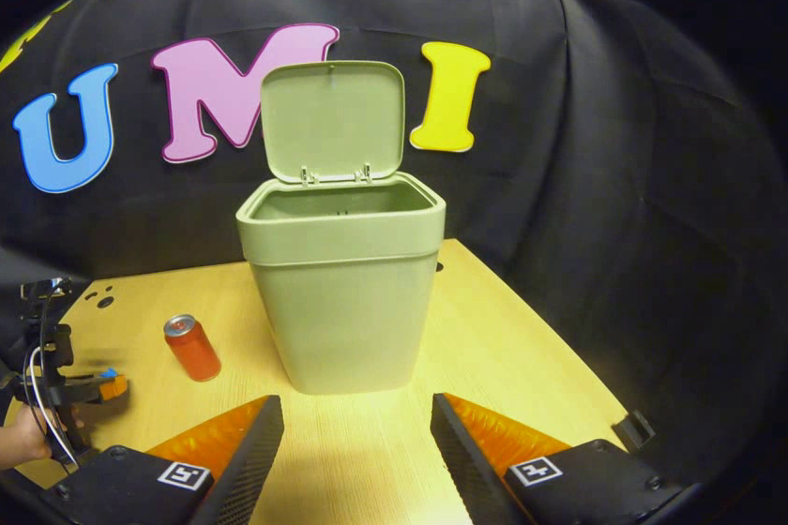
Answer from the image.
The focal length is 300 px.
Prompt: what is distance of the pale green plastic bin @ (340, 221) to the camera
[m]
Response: ~0.245 m

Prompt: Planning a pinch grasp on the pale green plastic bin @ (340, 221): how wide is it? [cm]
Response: ~18.4 cm

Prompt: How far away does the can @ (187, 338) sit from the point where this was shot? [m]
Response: ~0.374 m

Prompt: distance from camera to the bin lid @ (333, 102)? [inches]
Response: ~13.4 in

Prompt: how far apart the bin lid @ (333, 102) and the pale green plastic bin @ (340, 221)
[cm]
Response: ~23.2 cm

